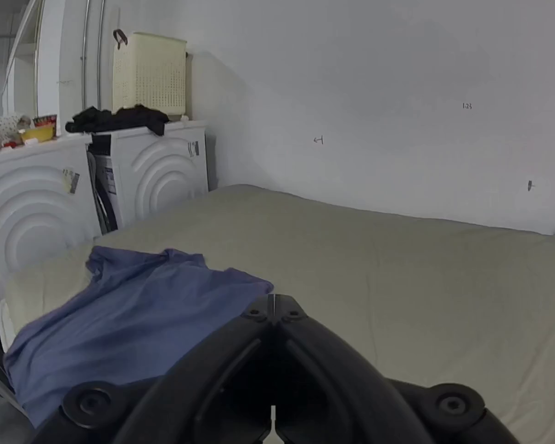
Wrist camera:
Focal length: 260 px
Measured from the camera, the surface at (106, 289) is 0.52 metres away.
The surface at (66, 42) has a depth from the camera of 1.01 metres.
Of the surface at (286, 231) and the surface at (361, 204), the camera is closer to the surface at (286, 231).
